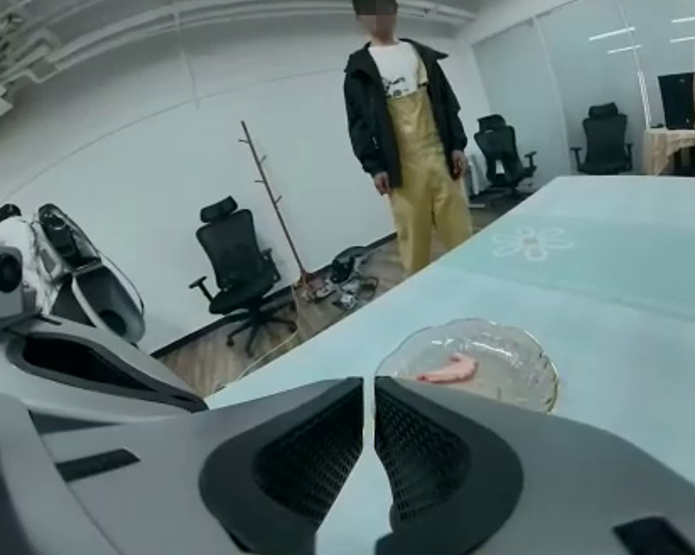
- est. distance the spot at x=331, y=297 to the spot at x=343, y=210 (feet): 3.2
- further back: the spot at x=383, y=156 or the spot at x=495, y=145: spot at x=495, y=145
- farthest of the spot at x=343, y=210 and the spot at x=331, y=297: spot at x=343, y=210
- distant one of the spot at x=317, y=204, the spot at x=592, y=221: spot at x=317, y=204
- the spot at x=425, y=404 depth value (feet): 0.3
